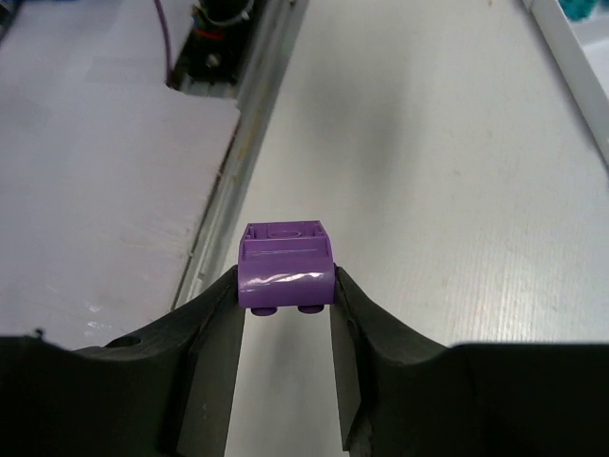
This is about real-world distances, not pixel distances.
* **distance the spot at (513, 20) to the spot at (407, 401):** 45.1 centimeters
* **estimated depth of the spot at (548, 53):** 35.4 centimeters
* **the spot at (182, 25) to the spot at (548, 53) straight line:** 44.7 centimeters
* **closest between the spot at (594, 263) and the spot at (513, 20):** The spot at (594, 263)
* **farther of the spot at (66, 299) and the spot at (407, 401):** The spot at (66, 299)
